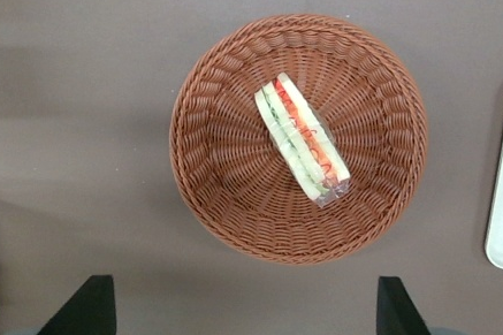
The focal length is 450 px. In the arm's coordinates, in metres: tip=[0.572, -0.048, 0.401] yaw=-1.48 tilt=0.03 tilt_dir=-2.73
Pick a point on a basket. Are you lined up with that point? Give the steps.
Basket: pixel (237, 184)
Spot straight below the gripper: (267, 128)
Gap right in the image ≈ -0.039 m
Gap up in the image ≈ -0.081 m
Image right, in the arm's axes = (cos(yaw), sin(yaw)) = (cos(-1.48), sin(-1.48)) = (0.091, -0.996)
Image up, in the arm's axes = (-sin(yaw), cos(yaw)) = (0.996, 0.091)
Move = gap right × image right + gap up × image up = -0.039 × (0.091, -0.996) + (-0.081) × (0.996, 0.091) = (-0.084, 0.031) m
Target = tip + move = (0.572, -0.048) + (-0.084, 0.031) = (0.488, -0.017) m
Distance to move = √((-0.084)² + 0.031²) = 0.090 m
Lined up (within 0.02 m)? 0.090 ≥ 0.02, so no
